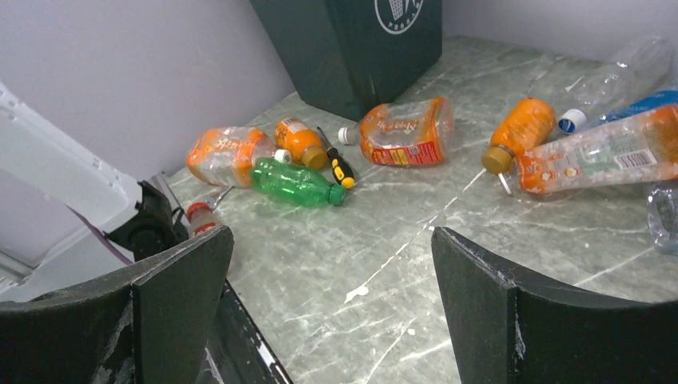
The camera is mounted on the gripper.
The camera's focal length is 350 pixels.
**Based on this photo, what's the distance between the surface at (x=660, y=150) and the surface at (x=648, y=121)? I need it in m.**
0.03 m.

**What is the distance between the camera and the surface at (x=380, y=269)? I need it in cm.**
45 cm.

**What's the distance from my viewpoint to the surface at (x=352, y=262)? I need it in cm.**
47 cm.

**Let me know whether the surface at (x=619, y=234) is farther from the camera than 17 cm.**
Yep.

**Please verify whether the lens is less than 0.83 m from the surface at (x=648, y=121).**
Yep.

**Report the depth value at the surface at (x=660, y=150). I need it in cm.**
37 cm.

